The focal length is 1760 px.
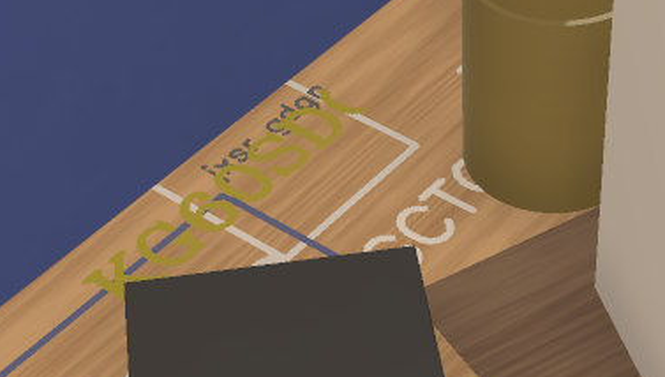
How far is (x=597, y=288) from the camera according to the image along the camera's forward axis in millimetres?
685

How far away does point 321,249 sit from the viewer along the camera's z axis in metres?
0.713

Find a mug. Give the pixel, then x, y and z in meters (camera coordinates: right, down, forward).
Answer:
(538, 64), at (0.079, -0.048, 0.668)

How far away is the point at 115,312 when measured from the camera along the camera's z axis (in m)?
0.693

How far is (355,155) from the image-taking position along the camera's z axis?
2.471ft

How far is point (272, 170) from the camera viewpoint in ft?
2.459

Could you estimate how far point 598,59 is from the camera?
668 millimetres

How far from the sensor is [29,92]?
1004mm
